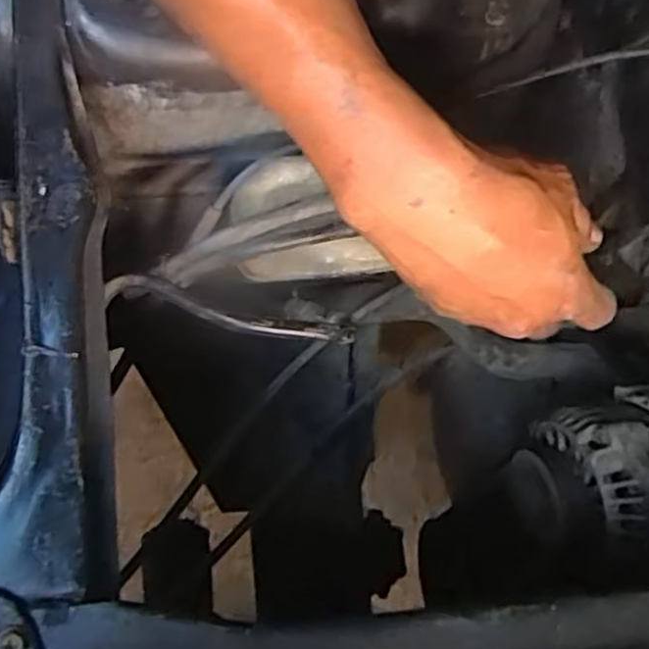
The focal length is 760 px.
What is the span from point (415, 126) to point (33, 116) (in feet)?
0.604

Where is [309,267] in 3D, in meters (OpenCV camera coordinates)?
(-0.012, -0.038, 0.462)

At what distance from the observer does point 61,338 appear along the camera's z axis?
345 mm

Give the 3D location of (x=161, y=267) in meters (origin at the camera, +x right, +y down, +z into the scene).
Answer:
(-0.100, -0.036, 0.446)

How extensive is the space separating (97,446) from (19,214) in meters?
0.117

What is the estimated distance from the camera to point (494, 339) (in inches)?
26.98

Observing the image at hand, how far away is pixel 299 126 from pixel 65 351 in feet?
0.491

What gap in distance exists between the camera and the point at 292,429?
68.0 centimetres

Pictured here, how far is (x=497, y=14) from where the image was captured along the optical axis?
472 mm

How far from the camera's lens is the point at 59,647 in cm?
33.9

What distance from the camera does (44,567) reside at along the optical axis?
341mm

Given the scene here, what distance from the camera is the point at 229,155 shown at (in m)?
0.515

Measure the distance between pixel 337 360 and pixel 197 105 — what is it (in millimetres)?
324

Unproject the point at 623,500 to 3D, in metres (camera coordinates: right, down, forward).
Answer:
(0.168, 0.096, 0.477)

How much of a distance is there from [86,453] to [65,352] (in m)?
0.048

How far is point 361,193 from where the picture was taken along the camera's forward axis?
1.042ft

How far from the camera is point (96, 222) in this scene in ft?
1.206

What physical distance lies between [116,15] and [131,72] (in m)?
0.030
